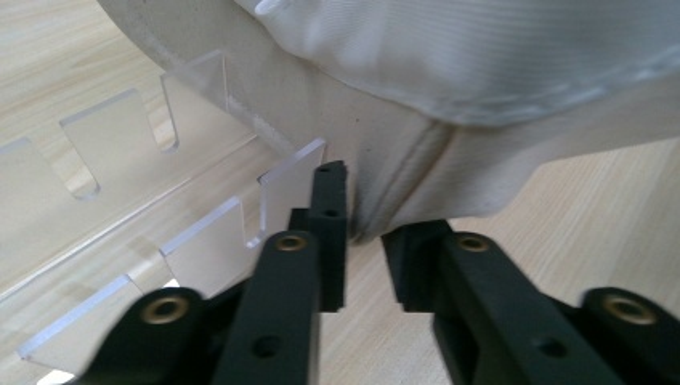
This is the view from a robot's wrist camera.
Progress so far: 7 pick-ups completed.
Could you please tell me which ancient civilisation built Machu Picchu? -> The Inca
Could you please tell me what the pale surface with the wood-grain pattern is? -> A tabletop or similar flat surface
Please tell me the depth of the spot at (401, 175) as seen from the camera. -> Around 3.1 inches
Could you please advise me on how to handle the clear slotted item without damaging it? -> Gently, avoiding scratches or bending
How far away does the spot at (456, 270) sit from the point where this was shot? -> Around 2.8 inches
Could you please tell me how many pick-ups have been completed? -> 7 pick-ups
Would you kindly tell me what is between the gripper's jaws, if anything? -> A seamed edge of pale fabric
